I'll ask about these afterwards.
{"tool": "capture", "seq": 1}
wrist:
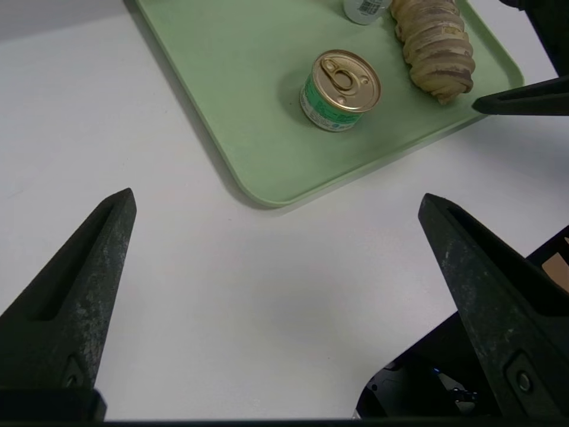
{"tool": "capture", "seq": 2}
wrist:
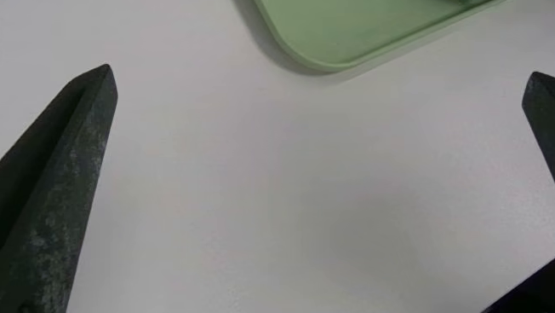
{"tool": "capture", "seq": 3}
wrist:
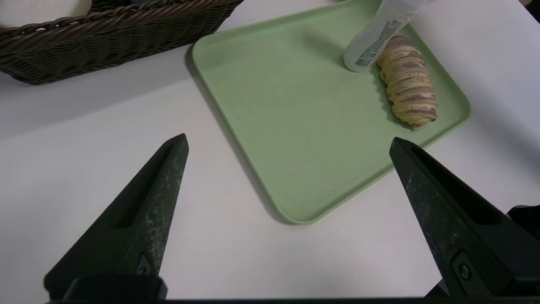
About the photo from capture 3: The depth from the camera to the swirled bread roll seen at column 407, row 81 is 14.8 inches.
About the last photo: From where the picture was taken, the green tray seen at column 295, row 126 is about 13.7 inches away.
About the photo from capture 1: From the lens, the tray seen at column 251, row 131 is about 12.9 inches away.
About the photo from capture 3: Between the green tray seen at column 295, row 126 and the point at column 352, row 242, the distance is 6.1 inches.
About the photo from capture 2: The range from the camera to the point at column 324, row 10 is 12.0 inches.
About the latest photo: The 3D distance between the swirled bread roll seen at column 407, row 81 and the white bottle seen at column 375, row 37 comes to 3.1 inches.
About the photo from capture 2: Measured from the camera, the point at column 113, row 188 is 10.1 inches away.
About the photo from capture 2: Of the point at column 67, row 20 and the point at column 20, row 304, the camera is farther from the point at column 67, row 20.
